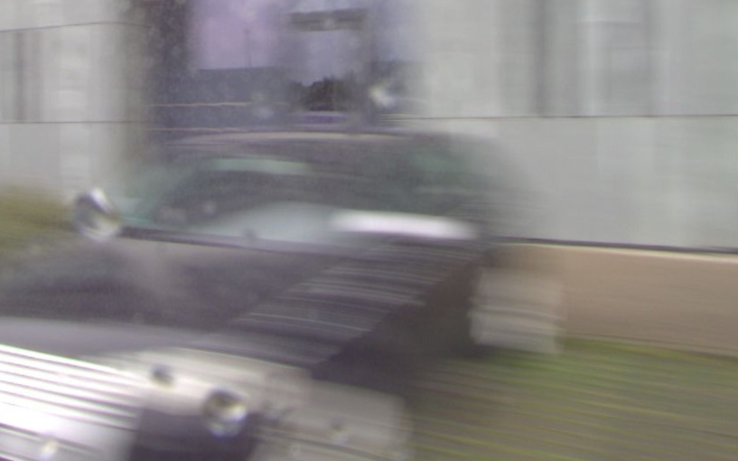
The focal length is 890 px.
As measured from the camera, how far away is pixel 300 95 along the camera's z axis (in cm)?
1120

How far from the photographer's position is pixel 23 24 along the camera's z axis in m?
11.4

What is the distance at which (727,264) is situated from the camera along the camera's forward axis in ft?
28.7

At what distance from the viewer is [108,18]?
10.9 metres

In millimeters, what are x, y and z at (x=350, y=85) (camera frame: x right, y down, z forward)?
(-221, -1673, 10796)

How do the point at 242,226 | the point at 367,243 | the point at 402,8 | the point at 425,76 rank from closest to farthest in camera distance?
the point at 367,243, the point at 242,226, the point at 425,76, the point at 402,8

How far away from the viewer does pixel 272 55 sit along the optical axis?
37.0ft

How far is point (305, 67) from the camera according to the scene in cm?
1132

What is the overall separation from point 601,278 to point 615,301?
35.0 inches

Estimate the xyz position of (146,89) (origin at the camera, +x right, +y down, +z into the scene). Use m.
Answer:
(-3.00, -1.83, 11.72)

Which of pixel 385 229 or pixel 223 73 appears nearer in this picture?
pixel 385 229

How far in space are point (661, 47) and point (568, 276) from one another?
2.41m

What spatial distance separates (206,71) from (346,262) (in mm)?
8450

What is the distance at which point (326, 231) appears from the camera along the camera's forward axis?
4.85 metres

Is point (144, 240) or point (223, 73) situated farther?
point (223, 73)

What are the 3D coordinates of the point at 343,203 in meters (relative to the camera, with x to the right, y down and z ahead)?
(-0.15, -0.14, 4.92)

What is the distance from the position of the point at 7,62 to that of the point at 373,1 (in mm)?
5148

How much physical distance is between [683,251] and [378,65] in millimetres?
3853

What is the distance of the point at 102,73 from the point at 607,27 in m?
6.01

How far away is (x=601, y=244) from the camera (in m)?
9.22

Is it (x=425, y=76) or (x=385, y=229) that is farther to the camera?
(x=425, y=76)

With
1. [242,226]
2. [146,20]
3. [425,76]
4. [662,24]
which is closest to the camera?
[242,226]

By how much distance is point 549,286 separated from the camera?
7.72m
